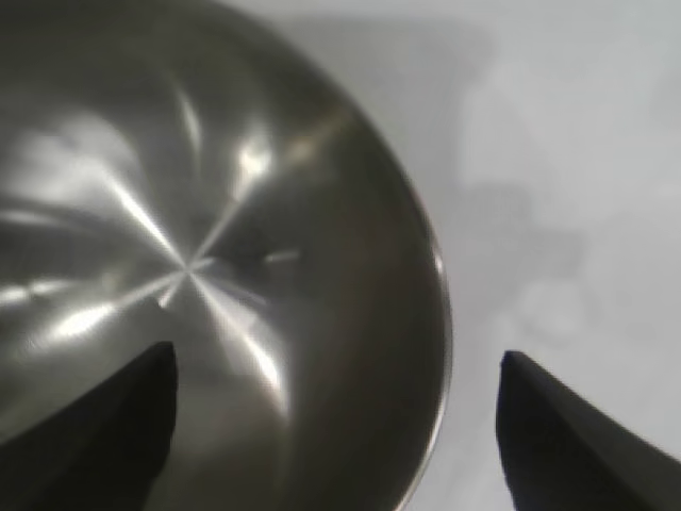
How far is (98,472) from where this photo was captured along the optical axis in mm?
84

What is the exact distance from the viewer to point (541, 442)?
0.101 metres

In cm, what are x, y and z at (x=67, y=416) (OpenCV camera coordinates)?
(-4.4, 2.7, 8.8)

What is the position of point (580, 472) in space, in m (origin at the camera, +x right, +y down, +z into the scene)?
(0.037, 0.036, 0.088)

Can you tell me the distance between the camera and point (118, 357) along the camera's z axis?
0.691 feet

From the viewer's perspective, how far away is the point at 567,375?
23.1 cm

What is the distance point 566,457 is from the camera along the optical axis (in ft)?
0.304

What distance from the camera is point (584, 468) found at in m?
0.087

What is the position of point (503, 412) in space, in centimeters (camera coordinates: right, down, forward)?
(3.4, 3.6, 11.8)

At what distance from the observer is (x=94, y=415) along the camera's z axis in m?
0.088

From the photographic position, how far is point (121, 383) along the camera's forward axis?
0.323ft

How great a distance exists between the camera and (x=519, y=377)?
0.110 metres
